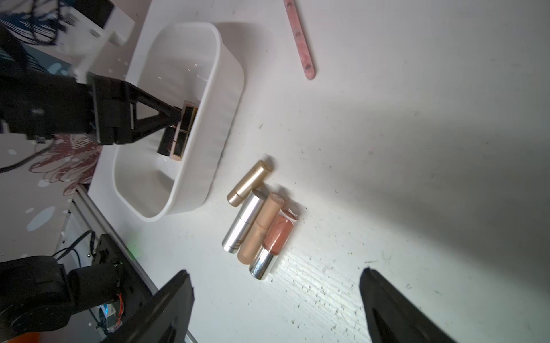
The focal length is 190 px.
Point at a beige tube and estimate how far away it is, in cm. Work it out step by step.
Position in the image: (276, 201)
Endpoints: (241, 262), (279, 195)
Size in pixels = sqrt((279 - 241)^2 + (262 - 195)^2) = 77 px
Actual size: about 8.5 cm
Distance = focal length * actual size / size in pixels = 190 * 8.5 / 77 = 21.0 cm
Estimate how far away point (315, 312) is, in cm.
19.4
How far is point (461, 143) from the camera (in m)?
0.159
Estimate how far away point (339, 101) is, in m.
0.212
